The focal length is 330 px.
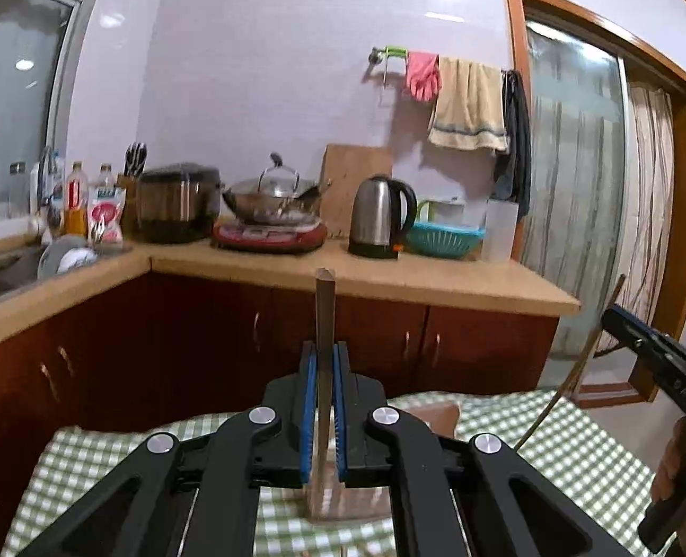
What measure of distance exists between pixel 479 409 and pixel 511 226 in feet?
2.156

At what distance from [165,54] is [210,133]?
1.796 feet

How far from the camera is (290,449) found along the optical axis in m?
0.065

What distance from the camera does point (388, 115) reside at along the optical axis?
3.758ft

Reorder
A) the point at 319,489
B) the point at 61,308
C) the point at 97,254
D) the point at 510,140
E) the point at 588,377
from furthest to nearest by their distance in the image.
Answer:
1. the point at 588,377
2. the point at 510,140
3. the point at 97,254
4. the point at 61,308
5. the point at 319,489

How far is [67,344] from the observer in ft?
1.581

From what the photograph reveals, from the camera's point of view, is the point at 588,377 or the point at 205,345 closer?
the point at 205,345

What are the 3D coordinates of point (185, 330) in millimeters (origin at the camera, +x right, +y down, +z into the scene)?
(-435, 148, 824)

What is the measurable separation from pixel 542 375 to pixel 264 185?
1.773 meters

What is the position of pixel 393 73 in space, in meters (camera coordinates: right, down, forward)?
(0.205, -0.793, 1.084)

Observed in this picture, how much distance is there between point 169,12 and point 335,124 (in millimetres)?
1133

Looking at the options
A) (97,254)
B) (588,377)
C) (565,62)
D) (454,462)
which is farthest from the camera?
(588,377)

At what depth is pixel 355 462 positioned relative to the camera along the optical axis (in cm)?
6.3

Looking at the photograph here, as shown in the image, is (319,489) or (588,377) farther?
(588,377)

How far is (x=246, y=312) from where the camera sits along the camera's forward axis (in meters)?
0.783

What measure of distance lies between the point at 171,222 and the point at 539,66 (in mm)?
1839

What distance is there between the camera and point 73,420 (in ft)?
1.534

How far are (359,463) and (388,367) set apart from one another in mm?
750

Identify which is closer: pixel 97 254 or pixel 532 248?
pixel 97 254

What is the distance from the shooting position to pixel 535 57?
118.8 cm

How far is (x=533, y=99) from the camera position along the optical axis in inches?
49.76

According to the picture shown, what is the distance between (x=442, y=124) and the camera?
1.070 metres

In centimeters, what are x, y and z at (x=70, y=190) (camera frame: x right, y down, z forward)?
(-90.5, -29.1, 77.9)
